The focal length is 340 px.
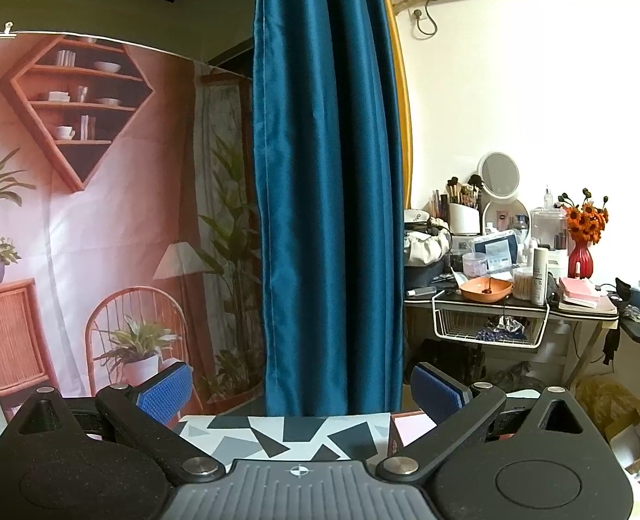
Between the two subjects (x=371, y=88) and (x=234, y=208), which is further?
(x=234, y=208)

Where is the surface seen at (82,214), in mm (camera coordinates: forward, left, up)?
(822, 696, 149)

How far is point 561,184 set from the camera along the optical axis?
4.250 feet

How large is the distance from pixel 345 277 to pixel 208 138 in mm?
884

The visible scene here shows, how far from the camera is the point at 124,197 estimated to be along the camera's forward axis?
3.117ft

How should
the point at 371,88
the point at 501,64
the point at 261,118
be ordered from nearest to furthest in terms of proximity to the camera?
the point at 261,118 → the point at 371,88 → the point at 501,64

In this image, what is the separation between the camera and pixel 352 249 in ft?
2.524

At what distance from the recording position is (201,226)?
122.5cm

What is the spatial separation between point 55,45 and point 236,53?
1666 mm

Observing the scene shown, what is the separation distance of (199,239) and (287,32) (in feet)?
2.719

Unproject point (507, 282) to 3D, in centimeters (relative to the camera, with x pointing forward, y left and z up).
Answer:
(85.5, -52.8, -5.5)

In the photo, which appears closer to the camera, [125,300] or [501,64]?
[125,300]

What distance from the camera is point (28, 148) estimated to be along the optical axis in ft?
2.142

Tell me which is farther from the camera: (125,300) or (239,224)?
(239,224)

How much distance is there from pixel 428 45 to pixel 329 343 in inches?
65.89

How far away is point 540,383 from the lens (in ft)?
3.705

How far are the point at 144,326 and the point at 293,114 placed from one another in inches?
32.07

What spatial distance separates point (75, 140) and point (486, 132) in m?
1.704

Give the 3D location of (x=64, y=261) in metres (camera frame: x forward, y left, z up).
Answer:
(0.772, 0.722, 0.009)

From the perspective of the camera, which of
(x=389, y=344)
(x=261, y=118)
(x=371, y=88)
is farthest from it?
(x=389, y=344)

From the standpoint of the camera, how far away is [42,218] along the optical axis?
70.9 cm

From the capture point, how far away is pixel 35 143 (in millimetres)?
672

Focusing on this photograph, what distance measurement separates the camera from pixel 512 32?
125.7 centimetres
